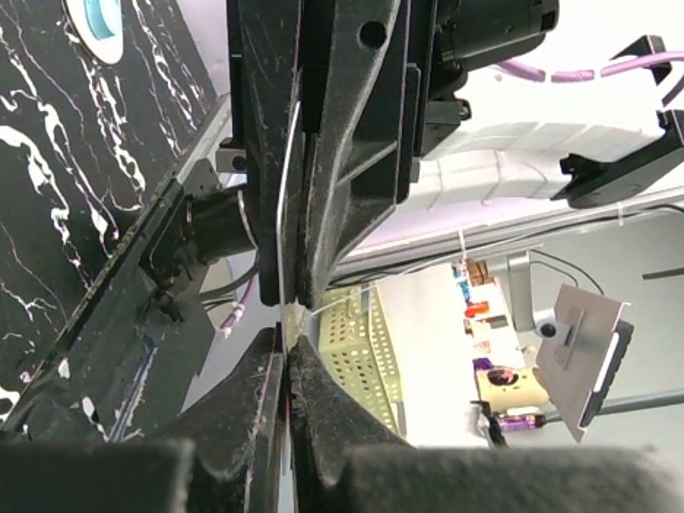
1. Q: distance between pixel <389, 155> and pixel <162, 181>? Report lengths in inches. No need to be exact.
14 inches
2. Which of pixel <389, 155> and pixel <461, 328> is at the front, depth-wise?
Pixel <389, 155>
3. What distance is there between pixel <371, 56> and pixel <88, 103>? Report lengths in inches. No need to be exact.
13 inches
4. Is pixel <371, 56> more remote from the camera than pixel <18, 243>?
No
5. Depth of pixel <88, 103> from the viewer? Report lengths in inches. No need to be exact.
16 inches
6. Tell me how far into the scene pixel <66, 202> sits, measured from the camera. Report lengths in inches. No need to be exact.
14 inches
